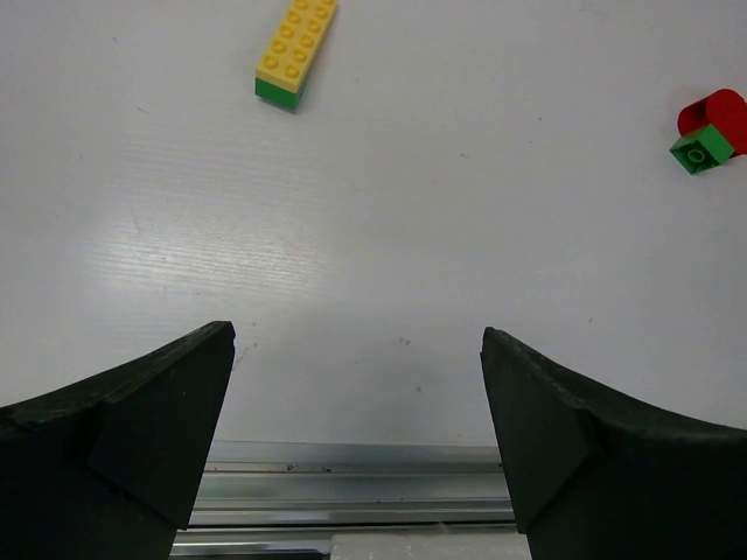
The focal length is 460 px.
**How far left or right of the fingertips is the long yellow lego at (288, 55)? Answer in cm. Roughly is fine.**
Approximately 6 cm left.

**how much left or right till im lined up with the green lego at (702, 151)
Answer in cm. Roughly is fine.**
For the green lego at (702, 151): 28 cm right.

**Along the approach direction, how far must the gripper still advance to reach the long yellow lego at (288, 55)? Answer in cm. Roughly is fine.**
26 cm more.

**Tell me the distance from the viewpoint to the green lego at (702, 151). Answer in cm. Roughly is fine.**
Roughly 39 cm.

